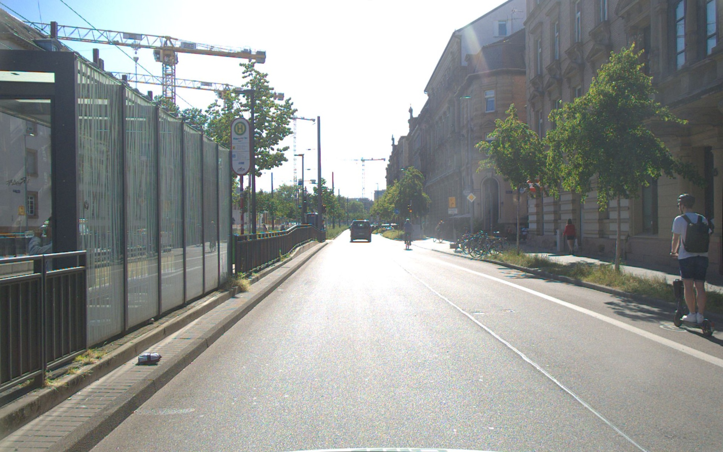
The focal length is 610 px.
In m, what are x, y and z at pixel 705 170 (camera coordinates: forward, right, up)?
(18.33, 10.18, 1.51)

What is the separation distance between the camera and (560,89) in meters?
30.3

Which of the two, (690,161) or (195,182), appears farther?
(690,161)

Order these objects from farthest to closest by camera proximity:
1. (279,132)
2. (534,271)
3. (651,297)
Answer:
(534,271), (279,132), (651,297)

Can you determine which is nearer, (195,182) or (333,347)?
(333,347)

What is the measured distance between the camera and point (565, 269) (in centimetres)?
1874

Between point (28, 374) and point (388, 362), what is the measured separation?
367 cm

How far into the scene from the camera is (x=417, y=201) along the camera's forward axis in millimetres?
64739

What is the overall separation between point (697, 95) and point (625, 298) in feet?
19.7

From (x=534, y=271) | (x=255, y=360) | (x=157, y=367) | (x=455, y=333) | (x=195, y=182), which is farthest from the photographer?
(x=534, y=271)

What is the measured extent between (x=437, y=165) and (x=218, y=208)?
6681 cm

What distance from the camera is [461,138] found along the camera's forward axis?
5500 centimetres

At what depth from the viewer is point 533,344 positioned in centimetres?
797

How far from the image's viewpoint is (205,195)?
405 inches

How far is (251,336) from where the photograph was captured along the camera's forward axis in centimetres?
819

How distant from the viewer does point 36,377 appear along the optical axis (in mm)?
4486

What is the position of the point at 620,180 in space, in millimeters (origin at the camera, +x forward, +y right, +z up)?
(14670, 6094, 971)

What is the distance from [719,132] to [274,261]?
43.2 feet

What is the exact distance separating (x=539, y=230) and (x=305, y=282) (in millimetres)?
22308

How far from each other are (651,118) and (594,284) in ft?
19.1

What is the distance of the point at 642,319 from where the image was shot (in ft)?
33.4

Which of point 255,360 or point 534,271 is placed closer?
point 255,360

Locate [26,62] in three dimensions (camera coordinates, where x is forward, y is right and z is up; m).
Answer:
(5.44, -3.06, 1.36)
